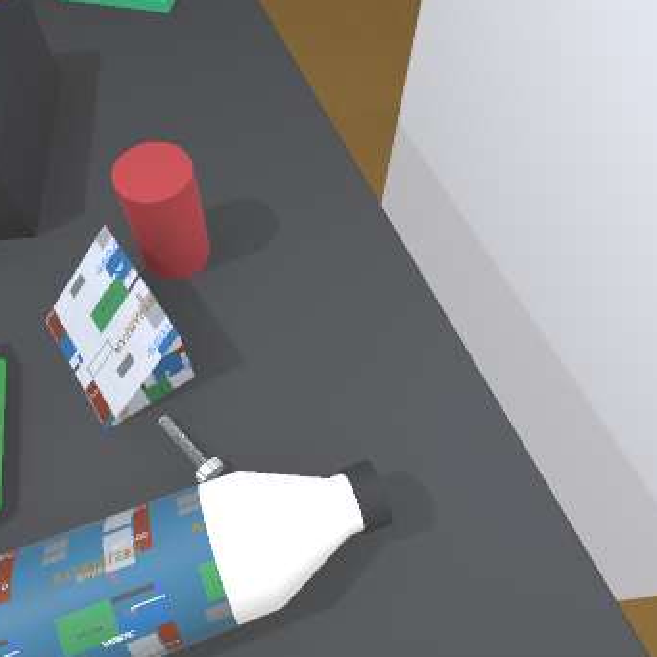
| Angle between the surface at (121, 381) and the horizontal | 43 deg |
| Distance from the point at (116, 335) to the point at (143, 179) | 3.3 inches |
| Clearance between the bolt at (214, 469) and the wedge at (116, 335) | 0.6 inches |
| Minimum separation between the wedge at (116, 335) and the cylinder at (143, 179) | 0.5 inches |
